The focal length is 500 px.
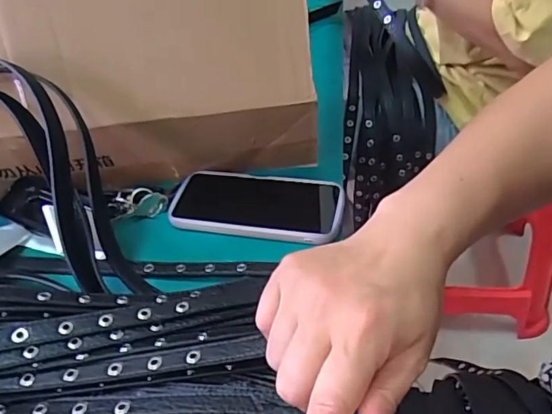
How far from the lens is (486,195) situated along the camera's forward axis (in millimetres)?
292

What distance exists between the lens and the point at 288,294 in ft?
0.827

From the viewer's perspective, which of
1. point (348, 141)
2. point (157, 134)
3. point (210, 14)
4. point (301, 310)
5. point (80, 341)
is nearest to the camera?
point (301, 310)

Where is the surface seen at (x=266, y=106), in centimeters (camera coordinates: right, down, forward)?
(-0.9, -9.5, 47.9)

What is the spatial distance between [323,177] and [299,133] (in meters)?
0.080

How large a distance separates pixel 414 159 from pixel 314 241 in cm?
43.8

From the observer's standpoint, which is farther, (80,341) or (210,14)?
(210,14)

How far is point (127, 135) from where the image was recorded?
496 mm

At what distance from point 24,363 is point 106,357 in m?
0.058

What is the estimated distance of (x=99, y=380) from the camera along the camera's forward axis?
1.144 ft

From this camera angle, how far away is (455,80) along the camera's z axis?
0.872m

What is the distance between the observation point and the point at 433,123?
837 millimetres

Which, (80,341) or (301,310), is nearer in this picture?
(301,310)

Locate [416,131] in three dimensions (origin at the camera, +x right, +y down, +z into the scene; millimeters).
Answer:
(228, -124, 828)

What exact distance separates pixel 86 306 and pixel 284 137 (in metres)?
0.254

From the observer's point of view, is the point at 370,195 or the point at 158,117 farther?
the point at 370,195

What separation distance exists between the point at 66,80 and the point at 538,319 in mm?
1157

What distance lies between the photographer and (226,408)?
1.064 ft

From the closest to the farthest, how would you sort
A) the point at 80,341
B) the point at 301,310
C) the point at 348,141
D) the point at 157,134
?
the point at 301,310 → the point at 80,341 → the point at 157,134 → the point at 348,141

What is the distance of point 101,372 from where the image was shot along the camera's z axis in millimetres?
352

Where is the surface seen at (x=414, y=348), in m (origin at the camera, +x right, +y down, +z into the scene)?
(0.064, 0.066, 0.236)

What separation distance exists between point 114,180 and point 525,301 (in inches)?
38.07

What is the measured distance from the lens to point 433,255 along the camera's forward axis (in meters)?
0.264
